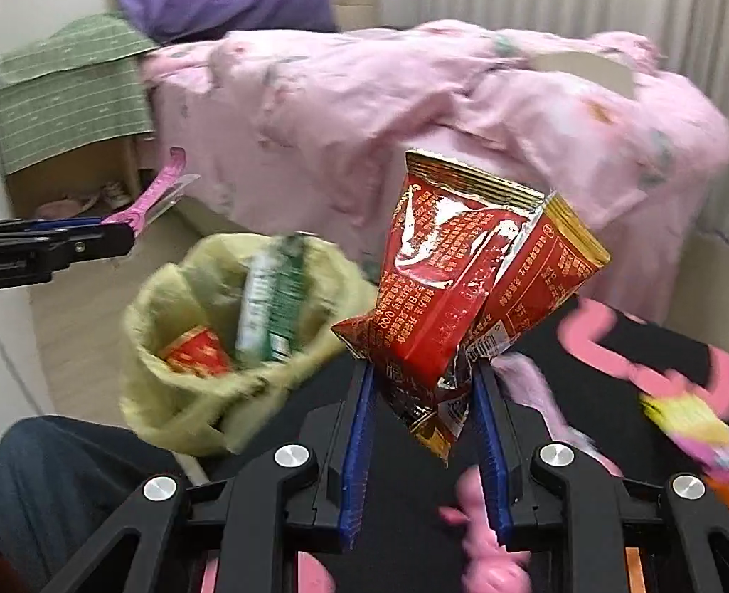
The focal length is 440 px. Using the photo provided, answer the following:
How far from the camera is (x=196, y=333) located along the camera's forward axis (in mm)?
439

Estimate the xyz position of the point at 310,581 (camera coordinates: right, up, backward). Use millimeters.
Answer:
(-36, -163, -211)

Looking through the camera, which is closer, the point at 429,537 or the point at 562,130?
the point at 429,537

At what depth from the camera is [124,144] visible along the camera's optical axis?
1.551 m

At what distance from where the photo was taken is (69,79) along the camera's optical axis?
1181 mm

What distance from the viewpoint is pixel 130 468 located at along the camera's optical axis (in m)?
0.433

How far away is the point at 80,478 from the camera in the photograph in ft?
1.147

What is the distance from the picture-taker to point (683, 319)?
1.162 metres

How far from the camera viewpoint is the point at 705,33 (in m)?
1.277

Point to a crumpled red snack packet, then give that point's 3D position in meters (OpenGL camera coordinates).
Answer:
[461,270], at (0.024, 0.007, -0.108)

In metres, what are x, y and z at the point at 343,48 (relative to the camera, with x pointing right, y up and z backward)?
(-0.049, 0.439, -0.694)

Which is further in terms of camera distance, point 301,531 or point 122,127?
point 122,127

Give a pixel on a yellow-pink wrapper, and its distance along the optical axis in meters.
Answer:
(696,433), 0.244 meters

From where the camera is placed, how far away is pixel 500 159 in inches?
21.42

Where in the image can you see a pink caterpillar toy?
(491, 589)

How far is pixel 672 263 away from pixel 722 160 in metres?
0.298

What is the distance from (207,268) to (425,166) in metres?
0.391

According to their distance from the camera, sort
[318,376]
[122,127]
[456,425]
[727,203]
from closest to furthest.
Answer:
1. [456,425]
2. [318,376]
3. [122,127]
4. [727,203]

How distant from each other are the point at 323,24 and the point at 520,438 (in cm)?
238.7

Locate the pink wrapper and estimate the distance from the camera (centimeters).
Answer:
[157, 194], 26.2 centimeters

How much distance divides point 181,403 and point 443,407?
29.9 centimetres
